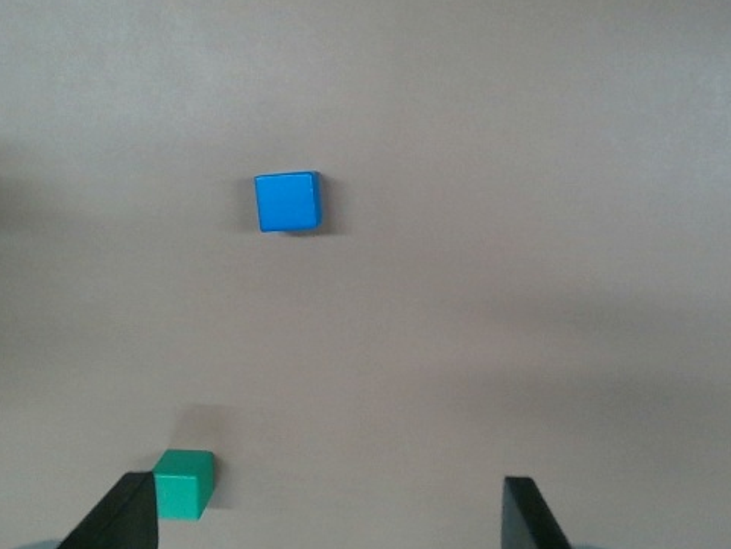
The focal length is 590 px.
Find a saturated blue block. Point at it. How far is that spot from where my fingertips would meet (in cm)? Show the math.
Where the fingertips would meet: at (335, 490), depth ~ 16.4 cm
Saturated blue block: at (287, 196), depth ~ 50.9 cm
Forward = object depth - fingertip depth = 50.9 - 16.4 = 34.5 cm
Right of the fingertips ~ -6.4 cm
Down from the fingertips ~ -12.8 cm
Straight-line distance = sqrt(forward**2 + right**2 + down**2) = sqrt(34.5**2 + (-6.4)**2 + (-12.8)**2) = 37.4 cm
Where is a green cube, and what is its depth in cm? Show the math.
Location: (183, 472)
Edge pixels: (183, 450), (183, 519)
Size in pixels = 519 - 450 = 69 px
Actual size ~ 6.6 cm
Distance = focal length * actual size / size in pixels = 590 * 6.6 / 69 = 56.4 cm
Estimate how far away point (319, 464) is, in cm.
60.9
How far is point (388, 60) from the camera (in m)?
0.528
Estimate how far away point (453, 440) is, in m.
0.599
